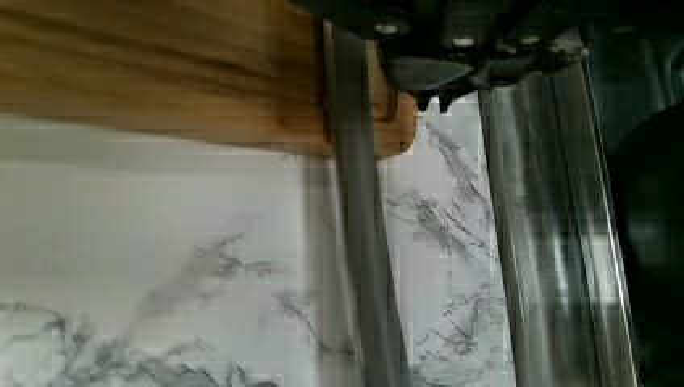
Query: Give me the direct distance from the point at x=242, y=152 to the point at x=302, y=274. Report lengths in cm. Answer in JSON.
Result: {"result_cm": 5.6}
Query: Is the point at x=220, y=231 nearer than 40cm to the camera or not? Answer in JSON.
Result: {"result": true}
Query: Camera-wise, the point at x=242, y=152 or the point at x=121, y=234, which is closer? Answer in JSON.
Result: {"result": "point at x=121, y=234"}
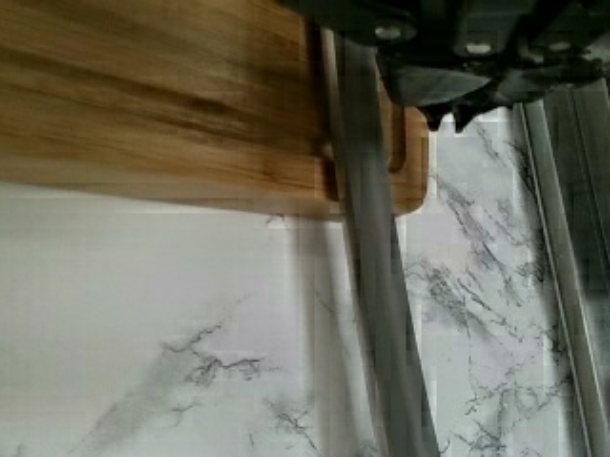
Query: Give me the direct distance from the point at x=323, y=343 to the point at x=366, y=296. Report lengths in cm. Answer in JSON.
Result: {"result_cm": 3.7}
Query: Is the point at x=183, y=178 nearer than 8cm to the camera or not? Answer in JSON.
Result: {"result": false}
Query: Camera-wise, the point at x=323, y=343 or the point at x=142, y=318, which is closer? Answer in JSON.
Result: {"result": "point at x=142, y=318"}
